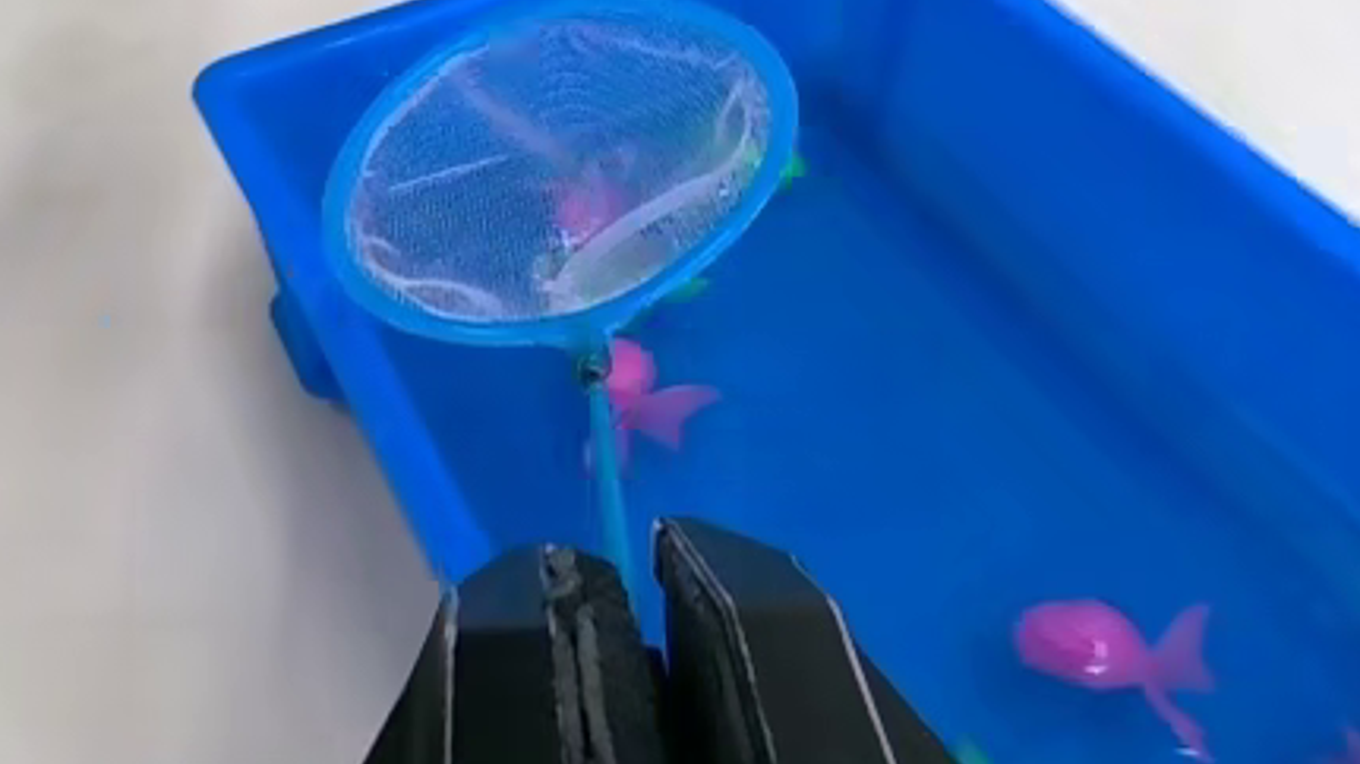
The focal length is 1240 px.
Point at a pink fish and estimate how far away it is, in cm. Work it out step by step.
Location: (1068, 639)
Edge pixels: (1057, 677), (1214, 682)
Size in the image = √((1214 − 1057)² + (682 − 677)²) = 157 px
Physical size ≈ 3.1 cm
Distance = focal length × physical size / size in the image = 1240 × 3.1 / 157 = 24.5 cm
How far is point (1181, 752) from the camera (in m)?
0.227
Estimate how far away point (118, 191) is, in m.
0.378
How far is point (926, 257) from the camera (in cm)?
31.0
